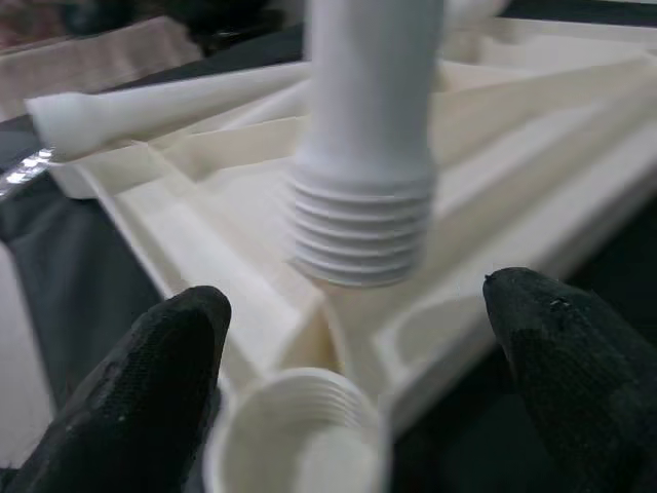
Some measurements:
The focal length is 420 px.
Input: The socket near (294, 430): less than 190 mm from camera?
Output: yes
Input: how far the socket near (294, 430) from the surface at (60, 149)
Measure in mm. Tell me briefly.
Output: The distance is about 316 mm.
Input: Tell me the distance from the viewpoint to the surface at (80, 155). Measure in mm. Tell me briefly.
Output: 341 mm.
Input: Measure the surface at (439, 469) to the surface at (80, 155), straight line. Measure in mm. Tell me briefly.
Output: 347 mm or so.
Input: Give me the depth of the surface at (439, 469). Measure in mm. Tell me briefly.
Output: The camera is 145 mm from the surface at (439, 469).
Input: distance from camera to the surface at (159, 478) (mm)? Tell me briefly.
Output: Looks like 64 mm.
